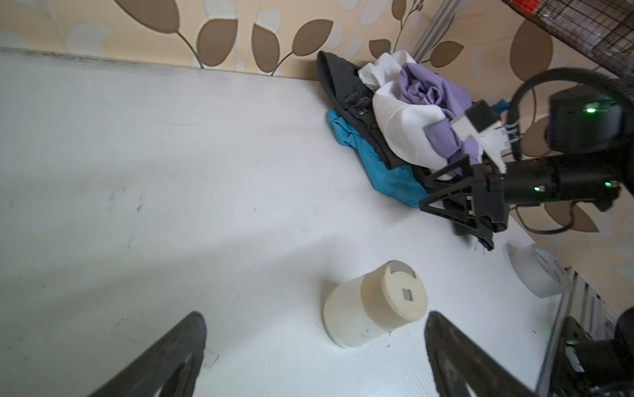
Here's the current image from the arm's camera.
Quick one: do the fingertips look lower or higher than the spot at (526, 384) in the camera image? In the camera image, the fingertips appear higher than the spot at (526, 384).
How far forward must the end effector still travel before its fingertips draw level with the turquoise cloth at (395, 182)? 36.1 centimeters ahead.
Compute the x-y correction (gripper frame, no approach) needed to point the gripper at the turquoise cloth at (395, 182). It's 16.9 centimeters right and 9.4 centimeters down.
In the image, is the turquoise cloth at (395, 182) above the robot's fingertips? Yes.
